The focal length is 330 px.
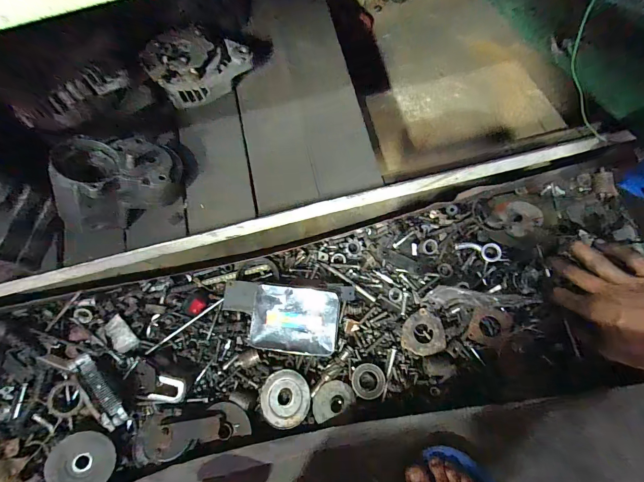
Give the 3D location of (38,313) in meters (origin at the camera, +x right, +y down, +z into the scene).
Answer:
(-0.471, 0.121, 0.545)

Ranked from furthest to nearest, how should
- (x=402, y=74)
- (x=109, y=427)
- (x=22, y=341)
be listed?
(x=402, y=74), (x=22, y=341), (x=109, y=427)

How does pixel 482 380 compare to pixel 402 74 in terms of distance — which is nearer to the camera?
pixel 482 380

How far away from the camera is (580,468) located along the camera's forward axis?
43.5 centimetres

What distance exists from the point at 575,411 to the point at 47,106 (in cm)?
79.4

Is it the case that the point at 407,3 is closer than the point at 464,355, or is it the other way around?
the point at 464,355

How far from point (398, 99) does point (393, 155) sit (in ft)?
0.404

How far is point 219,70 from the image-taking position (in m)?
0.482

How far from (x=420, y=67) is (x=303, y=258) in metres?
0.454

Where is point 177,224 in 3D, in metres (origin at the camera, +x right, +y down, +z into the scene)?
(-0.204, -0.023, 0.461)

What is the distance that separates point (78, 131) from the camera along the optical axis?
0.442 meters

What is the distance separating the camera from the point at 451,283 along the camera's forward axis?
1.650ft

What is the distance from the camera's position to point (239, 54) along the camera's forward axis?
0.473m

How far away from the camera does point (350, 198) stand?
42.8 cm

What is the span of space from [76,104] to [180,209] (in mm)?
176

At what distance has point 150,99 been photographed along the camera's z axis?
461 mm

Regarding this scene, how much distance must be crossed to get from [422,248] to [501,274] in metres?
0.118

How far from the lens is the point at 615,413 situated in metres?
0.438

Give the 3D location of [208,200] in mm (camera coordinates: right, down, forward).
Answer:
(-158, -57, 457)

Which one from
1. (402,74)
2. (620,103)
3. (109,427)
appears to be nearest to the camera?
(620,103)

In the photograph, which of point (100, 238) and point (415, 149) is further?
point (415, 149)

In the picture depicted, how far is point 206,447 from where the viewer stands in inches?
17.72
